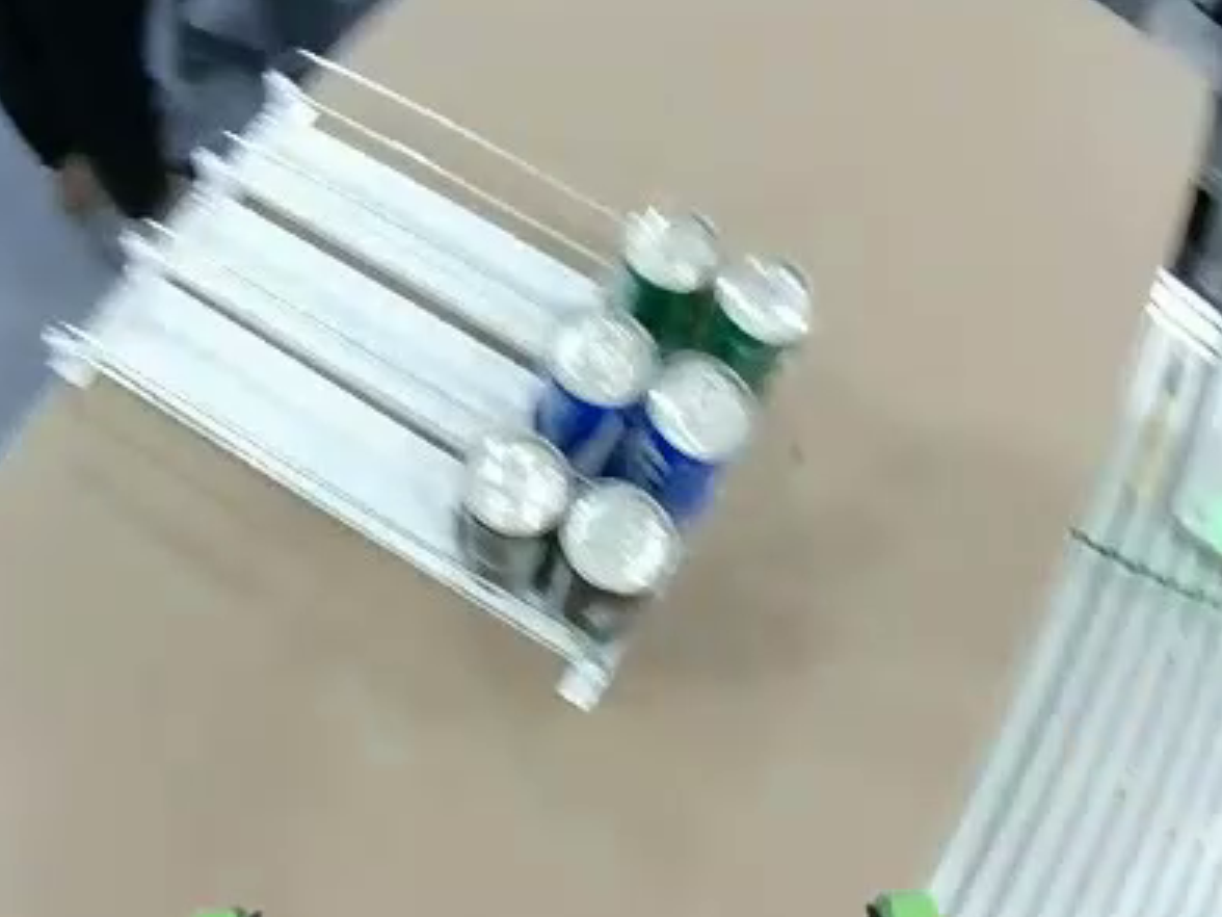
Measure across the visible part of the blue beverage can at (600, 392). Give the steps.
Actual size ≈ 4.4 cm
Endpoints: (547, 366), (631, 408)
Apparent size = √((631 - 547)² + (408 - 366)²) = 94 px
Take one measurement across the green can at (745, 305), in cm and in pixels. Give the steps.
Actual size ≈ 5.3 cm
Endpoints: (714, 281), (797, 346)
Apparent size = √((797 - 714)² + (346 - 281)²) = 105 px
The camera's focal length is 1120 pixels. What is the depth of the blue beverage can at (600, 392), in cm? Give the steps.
Distance from the camera = focal length × actual size / apparent size = 1120 × 4.4 / 94 = 52.4 cm
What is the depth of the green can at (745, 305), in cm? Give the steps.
Distance from the camera = focal length × actual size / apparent size = 1120 × 5.3 / 105 = 56.5 cm
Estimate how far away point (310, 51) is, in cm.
163.1
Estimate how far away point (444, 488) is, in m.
0.64
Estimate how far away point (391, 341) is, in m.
0.67
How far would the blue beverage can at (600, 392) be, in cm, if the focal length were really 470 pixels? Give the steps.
Distance from the camera = focal length × actual size / apparent size = 470 × 4.4 / 94 = 22.0 cm
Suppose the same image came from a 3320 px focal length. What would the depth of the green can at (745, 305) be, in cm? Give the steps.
Distance from the camera = focal length × actual size / apparent size = 3320 × 5.3 / 105 = 167.6 cm
